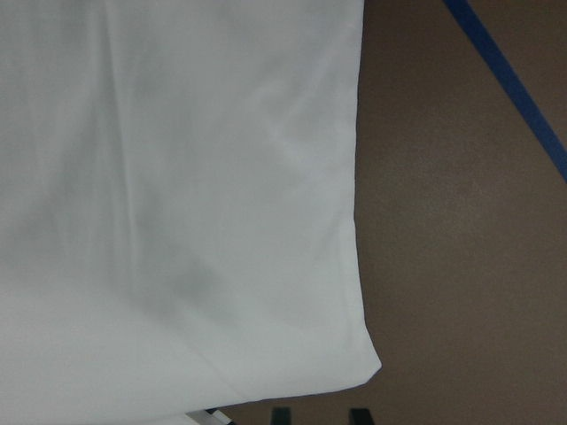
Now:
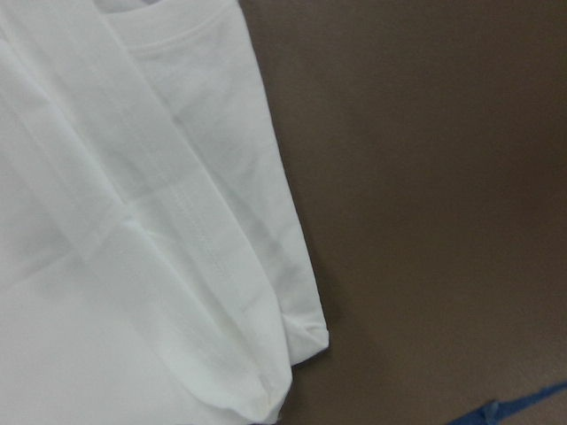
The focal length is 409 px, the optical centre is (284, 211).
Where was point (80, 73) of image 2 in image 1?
out of view
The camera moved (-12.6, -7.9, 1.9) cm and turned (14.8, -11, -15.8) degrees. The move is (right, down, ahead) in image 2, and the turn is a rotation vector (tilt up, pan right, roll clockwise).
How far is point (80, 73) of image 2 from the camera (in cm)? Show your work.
Match in image 1: out of view, so can't triangulate
Depth ≈ 22.6 cm
